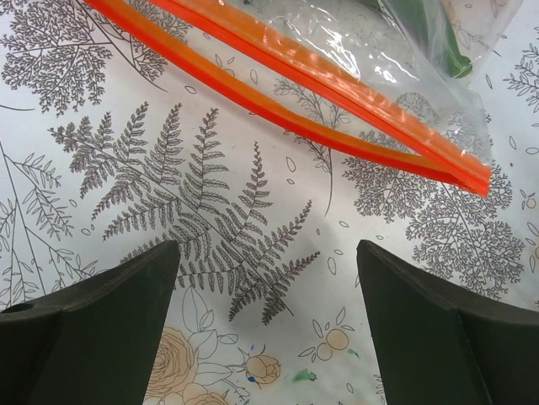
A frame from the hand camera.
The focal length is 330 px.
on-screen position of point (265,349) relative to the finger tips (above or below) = Below.
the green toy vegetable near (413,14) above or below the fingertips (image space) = Above.
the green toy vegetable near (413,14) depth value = 18 centimetres.
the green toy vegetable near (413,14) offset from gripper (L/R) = Right by 8 centimetres.
